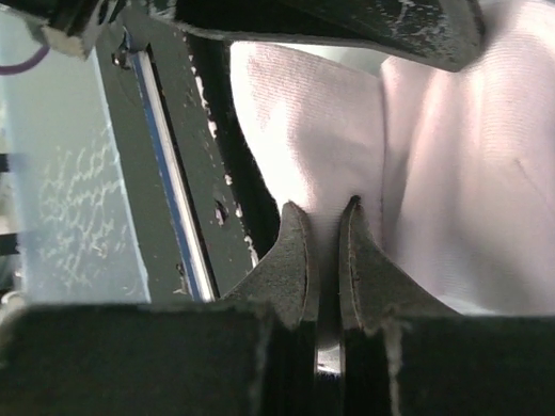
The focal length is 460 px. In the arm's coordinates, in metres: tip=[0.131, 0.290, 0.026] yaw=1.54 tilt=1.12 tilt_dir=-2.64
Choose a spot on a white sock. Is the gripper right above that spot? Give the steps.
White sock: at (500, 138)
Going straight down, the gripper lands at: (332, 212)
Offset right in the picture: about 0.052 m
Offset up in the picture: about 0.023 m
Picture right, in the arm's axes = (cos(yaw), sin(yaw)) = (cos(1.54), sin(1.54)) = (0.031, 1.000)
Picture up, in the arm's axes = (-sin(yaw), cos(yaw)) = (-1.000, 0.031)
Move = offset right * picture right + offset up * picture up = 0.052 * (0.031, 1.000) + 0.023 * (-1.000, 0.031) = (-0.021, 0.053) m
New position = tip + move = (0.131, 0.290) + (-0.021, 0.053) = (0.110, 0.343) m
Distance to move = sqrt((-0.021)^2 + 0.053^2) = 0.057 m
Lined up (within 0.02 m)? 0.057 >= 0.02, so no
